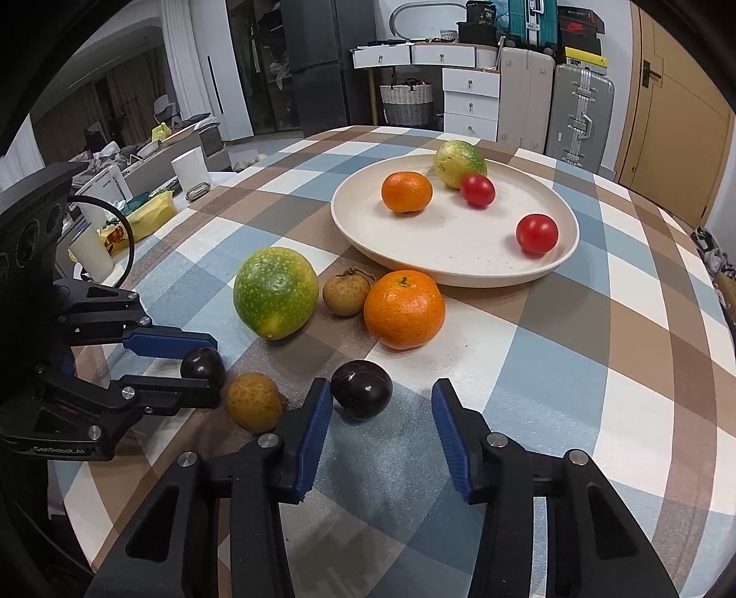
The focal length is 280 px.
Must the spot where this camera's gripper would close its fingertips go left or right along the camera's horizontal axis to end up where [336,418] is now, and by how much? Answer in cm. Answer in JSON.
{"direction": "left", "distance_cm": 2.2}

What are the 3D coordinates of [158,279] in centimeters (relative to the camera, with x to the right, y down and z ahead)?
(-22.5, -4.0, 21.8)

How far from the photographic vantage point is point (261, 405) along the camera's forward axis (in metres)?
0.11

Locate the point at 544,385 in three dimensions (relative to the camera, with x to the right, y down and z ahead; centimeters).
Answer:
(8.5, 3.5, 12.7)

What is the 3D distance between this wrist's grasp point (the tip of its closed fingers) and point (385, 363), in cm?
2.1

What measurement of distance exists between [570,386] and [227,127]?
368.3 centimetres

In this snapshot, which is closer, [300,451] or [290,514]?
[300,451]

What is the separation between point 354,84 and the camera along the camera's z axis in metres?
1.50

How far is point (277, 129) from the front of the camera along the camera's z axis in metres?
2.16

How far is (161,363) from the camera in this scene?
0.15 meters

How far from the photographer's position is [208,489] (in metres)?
0.06

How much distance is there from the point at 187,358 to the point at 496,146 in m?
0.47

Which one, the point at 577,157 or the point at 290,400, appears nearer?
the point at 290,400

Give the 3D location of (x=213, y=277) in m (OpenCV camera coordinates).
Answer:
(-0.140, -0.035, 0.205)

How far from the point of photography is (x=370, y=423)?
0.12 m

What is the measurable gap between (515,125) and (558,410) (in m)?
1.73

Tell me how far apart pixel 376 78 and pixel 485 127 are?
92.7 cm

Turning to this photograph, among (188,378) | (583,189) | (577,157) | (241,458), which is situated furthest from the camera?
(577,157)

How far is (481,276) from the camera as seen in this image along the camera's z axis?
139 millimetres

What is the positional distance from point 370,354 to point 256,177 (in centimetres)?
34.3

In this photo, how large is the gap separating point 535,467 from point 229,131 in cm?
369.5

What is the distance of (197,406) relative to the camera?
0.395ft

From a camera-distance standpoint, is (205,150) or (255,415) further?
(205,150)

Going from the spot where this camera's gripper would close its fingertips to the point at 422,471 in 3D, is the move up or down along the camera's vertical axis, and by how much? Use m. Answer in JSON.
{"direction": "down", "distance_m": 0.029}

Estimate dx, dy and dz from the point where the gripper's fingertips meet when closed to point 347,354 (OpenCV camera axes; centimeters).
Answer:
(-1.9, -1.7, 2.0)

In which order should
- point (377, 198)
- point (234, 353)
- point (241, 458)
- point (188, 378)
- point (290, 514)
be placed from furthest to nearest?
point (377, 198) > point (234, 353) > point (188, 378) > point (290, 514) > point (241, 458)

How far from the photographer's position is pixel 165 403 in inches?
4.03
